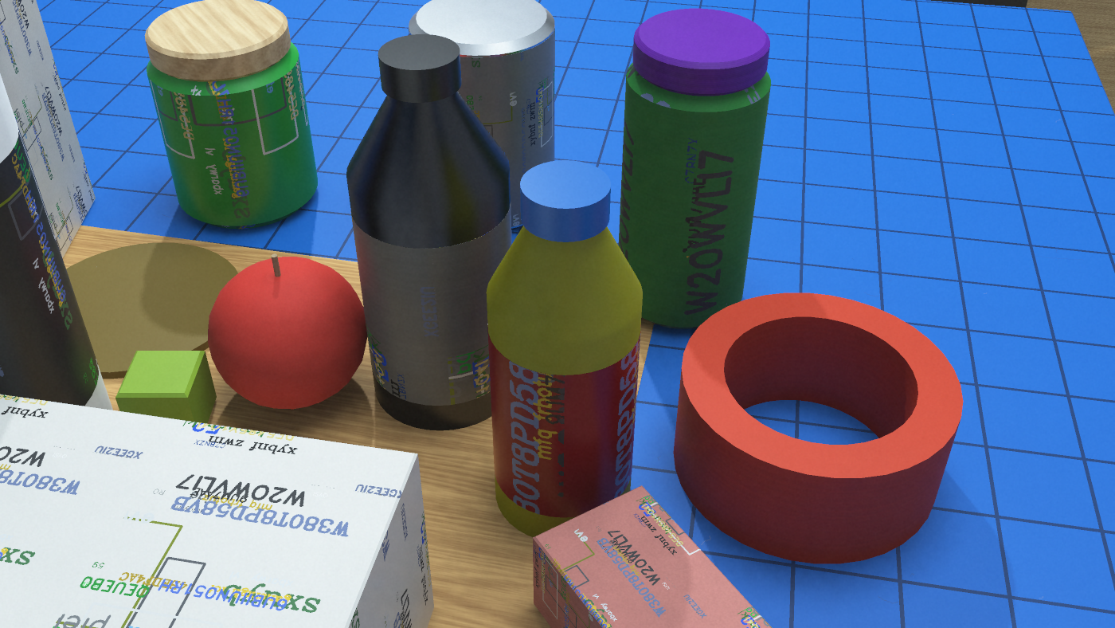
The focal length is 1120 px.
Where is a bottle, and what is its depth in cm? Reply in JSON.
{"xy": [428, 237], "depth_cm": 42.5}
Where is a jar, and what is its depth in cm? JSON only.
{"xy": [692, 160], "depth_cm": 47.8}
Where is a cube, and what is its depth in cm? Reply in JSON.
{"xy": [169, 386], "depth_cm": 46.6}
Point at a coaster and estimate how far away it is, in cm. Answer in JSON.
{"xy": [147, 300], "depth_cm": 55.4}
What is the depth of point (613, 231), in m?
0.609
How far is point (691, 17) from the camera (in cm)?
48.9
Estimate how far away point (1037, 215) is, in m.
0.623
